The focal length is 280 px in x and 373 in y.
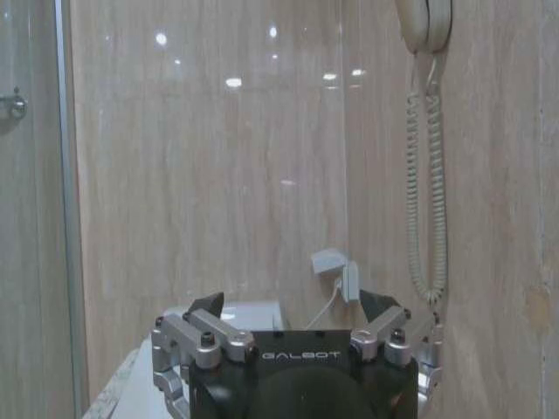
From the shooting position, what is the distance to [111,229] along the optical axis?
2.953ft

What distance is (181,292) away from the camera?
90.6 centimetres

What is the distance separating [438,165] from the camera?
36.6 centimetres

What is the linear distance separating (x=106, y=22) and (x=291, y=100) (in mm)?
616

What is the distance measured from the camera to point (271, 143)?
905 millimetres

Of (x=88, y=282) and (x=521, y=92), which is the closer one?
(x=521, y=92)

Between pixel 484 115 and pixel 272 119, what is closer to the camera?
pixel 484 115

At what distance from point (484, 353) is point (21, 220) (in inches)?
39.64

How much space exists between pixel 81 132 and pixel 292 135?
2.200 ft

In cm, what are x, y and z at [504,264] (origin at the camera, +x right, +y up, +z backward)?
(21.5, -3.8, -27.4)

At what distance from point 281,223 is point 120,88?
608 millimetres

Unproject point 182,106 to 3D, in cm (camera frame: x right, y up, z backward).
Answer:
(-32.1, 25.4, -89.7)

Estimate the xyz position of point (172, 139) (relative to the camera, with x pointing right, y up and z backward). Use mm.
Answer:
(-356, 175, -899)

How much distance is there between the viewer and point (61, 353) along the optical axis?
870mm

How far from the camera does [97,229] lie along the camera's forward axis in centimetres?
89.8

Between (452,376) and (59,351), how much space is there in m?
1.055

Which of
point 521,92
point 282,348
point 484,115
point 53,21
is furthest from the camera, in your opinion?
point 53,21

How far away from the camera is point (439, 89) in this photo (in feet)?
1.208

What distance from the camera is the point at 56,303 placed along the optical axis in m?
0.858

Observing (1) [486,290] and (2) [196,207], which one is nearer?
(1) [486,290]

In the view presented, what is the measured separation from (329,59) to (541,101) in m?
0.736

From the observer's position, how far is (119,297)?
2.956ft

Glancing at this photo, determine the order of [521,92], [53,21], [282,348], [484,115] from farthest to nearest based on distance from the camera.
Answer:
[53,21]
[484,115]
[521,92]
[282,348]
